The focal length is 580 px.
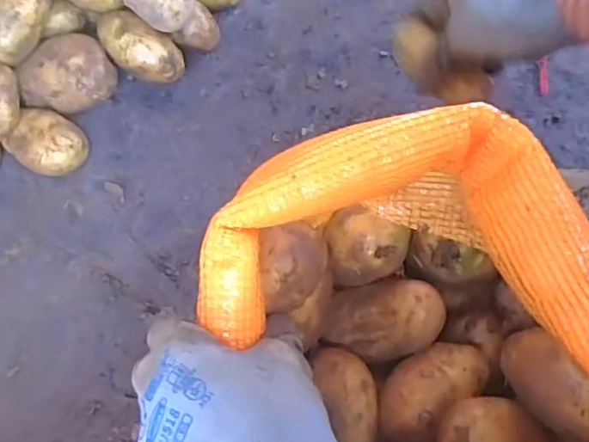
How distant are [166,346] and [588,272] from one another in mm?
210

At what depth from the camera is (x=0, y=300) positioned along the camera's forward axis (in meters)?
0.533

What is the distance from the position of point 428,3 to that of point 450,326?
0.810 feet

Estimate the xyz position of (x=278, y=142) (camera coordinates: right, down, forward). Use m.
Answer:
(-0.016, -0.079, 0.581)

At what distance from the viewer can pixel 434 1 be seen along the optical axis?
0.444 metres

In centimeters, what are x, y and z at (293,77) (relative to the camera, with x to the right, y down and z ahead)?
(-0.1, -15.1, 60.8)

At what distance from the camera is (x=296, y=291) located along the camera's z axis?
1.142ft

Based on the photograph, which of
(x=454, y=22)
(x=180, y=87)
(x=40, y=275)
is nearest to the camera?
(x=454, y=22)

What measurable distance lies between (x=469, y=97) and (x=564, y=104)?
18.0cm

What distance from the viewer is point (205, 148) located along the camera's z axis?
0.578 meters

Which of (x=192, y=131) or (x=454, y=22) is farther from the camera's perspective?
(x=192, y=131)

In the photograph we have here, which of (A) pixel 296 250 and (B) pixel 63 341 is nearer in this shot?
(A) pixel 296 250

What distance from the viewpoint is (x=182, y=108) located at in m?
0.596

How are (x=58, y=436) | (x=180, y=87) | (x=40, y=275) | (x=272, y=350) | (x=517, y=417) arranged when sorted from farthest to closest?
(x=180, y=87) → (x=40, y=275) → (x=58, y=436) → (x=517, y=417) → (x=272, y=350)

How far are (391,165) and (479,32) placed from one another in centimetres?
16.6

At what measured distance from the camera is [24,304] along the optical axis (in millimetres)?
529

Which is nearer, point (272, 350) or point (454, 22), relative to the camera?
point (272, 350)

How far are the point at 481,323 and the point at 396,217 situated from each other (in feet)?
0.372

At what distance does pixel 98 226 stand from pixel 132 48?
0.573 ft

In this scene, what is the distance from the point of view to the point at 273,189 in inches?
11.46

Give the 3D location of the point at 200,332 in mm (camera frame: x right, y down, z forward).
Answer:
(-47, 56, 289)

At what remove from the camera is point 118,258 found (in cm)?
53.8

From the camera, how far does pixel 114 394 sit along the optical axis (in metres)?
0.493
